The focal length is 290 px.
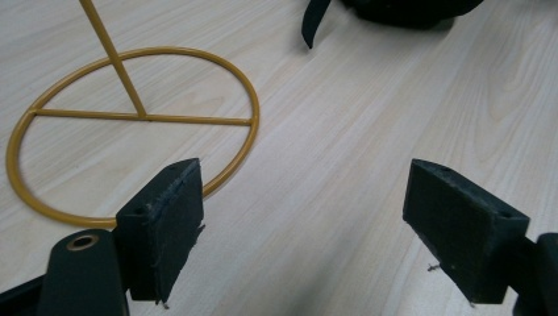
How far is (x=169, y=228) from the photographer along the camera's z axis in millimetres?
73

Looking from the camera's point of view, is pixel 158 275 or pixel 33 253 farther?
pixel 33 253

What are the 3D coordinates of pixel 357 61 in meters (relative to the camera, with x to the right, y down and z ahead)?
(0.065, -0.081, 0.239)

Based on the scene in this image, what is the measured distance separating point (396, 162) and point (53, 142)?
0.219m

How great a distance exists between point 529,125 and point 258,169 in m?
0.190

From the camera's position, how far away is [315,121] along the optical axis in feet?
0.646

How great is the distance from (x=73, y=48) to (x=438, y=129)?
30.3cm

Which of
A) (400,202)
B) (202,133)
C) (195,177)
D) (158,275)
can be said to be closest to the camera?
(158,275)

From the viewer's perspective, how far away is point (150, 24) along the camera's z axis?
0.270m

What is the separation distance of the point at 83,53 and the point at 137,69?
2.23 inches

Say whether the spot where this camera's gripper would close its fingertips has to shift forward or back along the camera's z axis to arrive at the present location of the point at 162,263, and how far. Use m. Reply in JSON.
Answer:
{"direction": "back", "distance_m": 0.044}

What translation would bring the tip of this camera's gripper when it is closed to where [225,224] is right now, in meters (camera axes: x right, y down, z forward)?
(-0.038, 0.028, 0.038)

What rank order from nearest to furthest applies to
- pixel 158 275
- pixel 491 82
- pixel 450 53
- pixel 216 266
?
pixel 158 275
pixel 216 266
pixel 491 82
pixel 450 53

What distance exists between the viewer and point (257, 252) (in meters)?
0.143

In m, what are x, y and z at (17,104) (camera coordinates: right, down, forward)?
(-0.188, -0.038, 0.204)

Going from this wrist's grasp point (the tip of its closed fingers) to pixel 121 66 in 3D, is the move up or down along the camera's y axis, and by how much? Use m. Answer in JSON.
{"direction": "up", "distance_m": 0.061}

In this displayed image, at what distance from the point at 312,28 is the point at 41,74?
0.221m

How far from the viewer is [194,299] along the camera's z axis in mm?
130

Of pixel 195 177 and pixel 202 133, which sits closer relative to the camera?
pixel 195 177

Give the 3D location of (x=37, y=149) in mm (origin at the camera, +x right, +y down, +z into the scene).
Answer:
(-153, -6, 180)

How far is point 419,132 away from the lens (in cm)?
19.2

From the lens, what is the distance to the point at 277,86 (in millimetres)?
218

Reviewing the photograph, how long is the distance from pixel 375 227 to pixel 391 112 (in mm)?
90

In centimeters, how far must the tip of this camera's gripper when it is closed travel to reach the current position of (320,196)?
5.3

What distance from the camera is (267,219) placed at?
0.505 feet

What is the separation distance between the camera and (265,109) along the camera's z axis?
20.3 centimetres
